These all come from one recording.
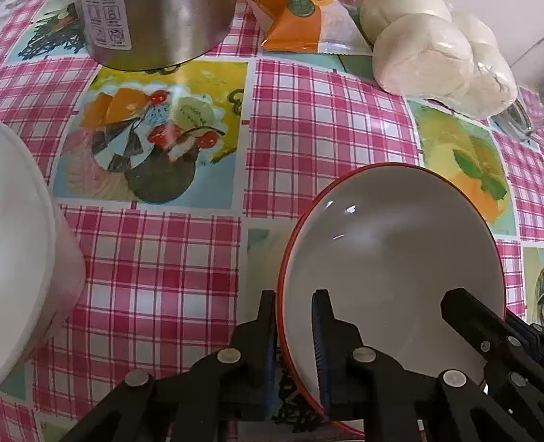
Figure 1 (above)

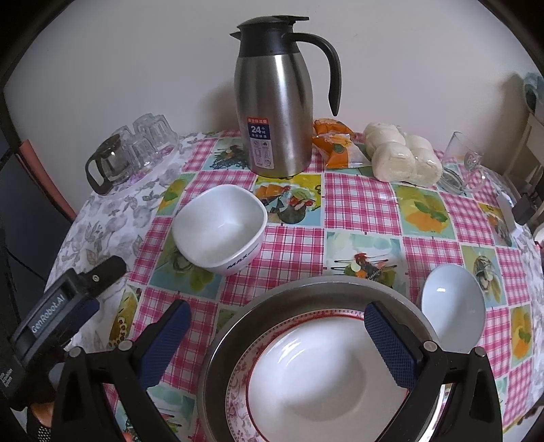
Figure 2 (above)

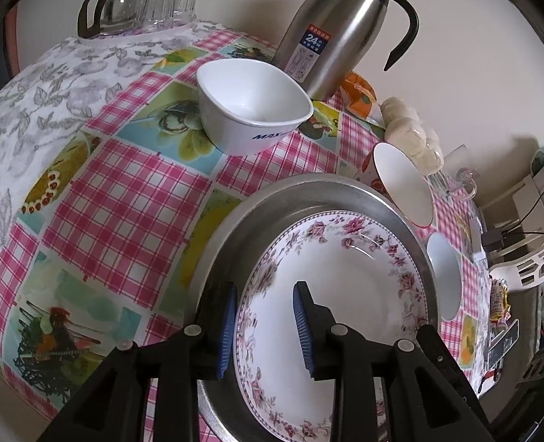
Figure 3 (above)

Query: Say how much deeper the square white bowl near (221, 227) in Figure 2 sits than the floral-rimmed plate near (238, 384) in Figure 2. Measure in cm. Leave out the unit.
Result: 15.1
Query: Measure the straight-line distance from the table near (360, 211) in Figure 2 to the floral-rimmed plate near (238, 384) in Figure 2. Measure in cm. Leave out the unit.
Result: 28.2
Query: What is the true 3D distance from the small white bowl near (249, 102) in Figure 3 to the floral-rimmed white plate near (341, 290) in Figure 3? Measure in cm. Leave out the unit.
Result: 23.3
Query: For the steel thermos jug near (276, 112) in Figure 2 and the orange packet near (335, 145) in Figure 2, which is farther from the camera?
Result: orange packet
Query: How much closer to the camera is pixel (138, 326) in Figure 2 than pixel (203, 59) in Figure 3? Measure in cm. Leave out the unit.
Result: 4.6
